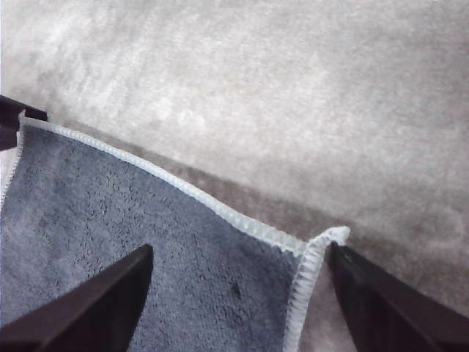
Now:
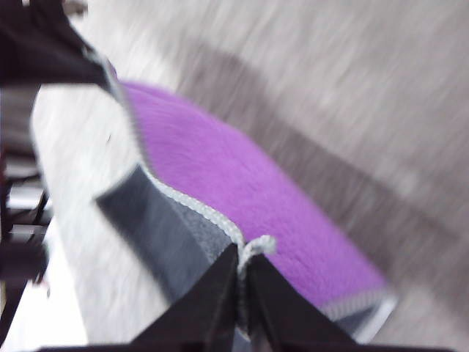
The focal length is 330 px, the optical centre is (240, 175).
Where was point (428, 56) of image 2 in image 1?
[245, 196]
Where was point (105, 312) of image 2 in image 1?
out of view
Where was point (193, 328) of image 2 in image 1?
on the gripper
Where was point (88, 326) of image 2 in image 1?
out of view
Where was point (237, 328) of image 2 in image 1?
on the gripper
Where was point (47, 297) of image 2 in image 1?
out of view
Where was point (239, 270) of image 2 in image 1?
on the gripper
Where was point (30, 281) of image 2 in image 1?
out of view
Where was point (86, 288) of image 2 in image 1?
out of view
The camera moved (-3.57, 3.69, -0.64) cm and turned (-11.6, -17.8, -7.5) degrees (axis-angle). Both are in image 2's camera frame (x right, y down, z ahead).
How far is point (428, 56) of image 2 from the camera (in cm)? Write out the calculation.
Match in image 1: (245, 196)
Lens distortion: small
Without the rotation = (245, 196) rotated by (11.6, 17.8, 7.5) degrees = (354, 135)
Parallax in y = 135 − 56 = 79 px
Pixels from centre = 135 − 175 = -40 px
Depth = (focal length × move down − pixels from centre × move ahead) ÷ parallax = (330 × 3.69 − (-40) × (-0.64)) ÷ 79 = (1217.7 − 25.6) ÷ 79 = 1192.1 ÷ 79 = 15.1 cm
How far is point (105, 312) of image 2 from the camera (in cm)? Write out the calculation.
Match in image 1: out of view, so can't triangulate
Depth ≈ 34.2 cm
